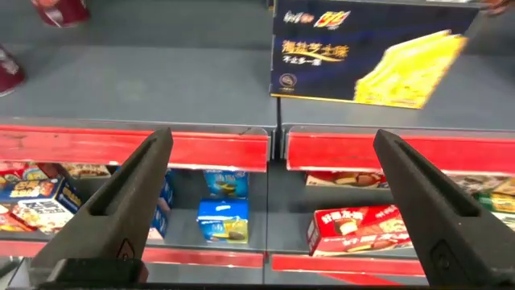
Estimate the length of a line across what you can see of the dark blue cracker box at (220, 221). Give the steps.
Actual size ≈ 9.8 cm
Endpoints: (197, 221), (248, 221)
Size in the image = 248 − 197 = 51 px
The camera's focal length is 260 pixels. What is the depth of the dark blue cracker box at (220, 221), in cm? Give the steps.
Distance = focal length × actual size ÷ size in the image = 260 × 9.8 ÷ 51 = 50.0 cm
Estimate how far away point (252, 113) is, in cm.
27.4
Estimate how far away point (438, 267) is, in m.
0.081
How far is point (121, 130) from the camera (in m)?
0.270
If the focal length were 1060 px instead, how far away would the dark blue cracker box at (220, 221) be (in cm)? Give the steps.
Distance = focal length × actual size ÷ size in the image = 1060 × 9.8 ÷ 51 = 203.7 cm
